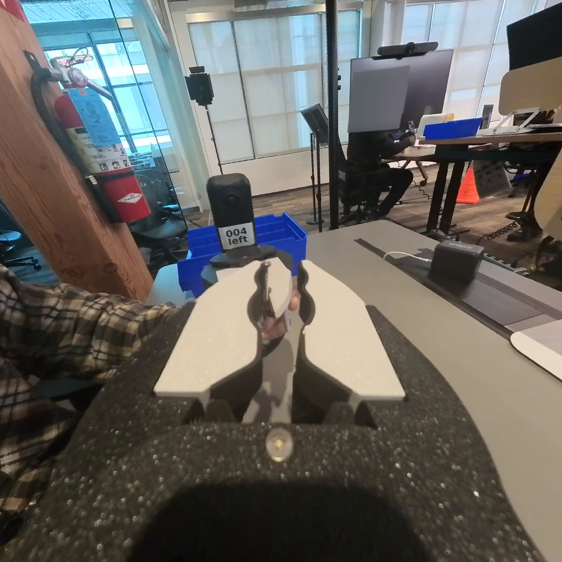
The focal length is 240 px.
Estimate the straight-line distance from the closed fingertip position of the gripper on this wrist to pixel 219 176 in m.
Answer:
0.156

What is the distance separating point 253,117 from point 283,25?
4.593 feet

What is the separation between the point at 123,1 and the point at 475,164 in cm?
447.4

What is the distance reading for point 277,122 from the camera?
458.5cm

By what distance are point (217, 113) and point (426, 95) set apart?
11.520 feet

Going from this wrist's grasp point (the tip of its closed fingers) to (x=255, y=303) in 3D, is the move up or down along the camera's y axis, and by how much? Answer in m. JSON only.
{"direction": "down", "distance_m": 0.019}

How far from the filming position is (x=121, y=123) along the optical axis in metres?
3.915

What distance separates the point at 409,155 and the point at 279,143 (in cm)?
336.3

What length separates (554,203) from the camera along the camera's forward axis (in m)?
0.282

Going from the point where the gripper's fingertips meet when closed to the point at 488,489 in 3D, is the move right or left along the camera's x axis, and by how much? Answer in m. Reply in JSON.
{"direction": "right", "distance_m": 0.041}

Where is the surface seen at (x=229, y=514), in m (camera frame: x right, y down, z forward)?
(-0.009, 0.040, 0.040)

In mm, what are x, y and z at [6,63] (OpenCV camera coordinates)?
(-552, -437, 474)

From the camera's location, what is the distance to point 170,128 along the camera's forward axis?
13.044 feet

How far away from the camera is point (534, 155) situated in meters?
1.279

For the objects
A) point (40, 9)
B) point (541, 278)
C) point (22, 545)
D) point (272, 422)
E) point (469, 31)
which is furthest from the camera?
point (469, 31)

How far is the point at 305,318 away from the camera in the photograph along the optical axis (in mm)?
101

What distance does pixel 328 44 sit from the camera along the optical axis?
101.4cm

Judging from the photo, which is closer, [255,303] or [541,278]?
[255,303]

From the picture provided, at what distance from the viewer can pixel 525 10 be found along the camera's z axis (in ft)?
14.923

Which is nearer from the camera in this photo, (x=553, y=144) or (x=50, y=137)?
(x=50, y=137)

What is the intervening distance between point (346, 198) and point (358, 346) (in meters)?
2.576

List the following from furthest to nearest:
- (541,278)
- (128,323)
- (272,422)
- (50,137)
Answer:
(541,278) > (50,137) > (128,323) > (272,422)

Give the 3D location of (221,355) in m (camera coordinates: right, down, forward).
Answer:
(-0.018, 0.023, 0.072)

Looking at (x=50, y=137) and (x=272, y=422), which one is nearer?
(x=272, y=422)

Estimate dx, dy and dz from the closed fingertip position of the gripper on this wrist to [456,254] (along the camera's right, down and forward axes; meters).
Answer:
(0.342, -0.043, 0.316)

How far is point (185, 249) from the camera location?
2793 mm

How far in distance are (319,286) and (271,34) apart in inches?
221.98
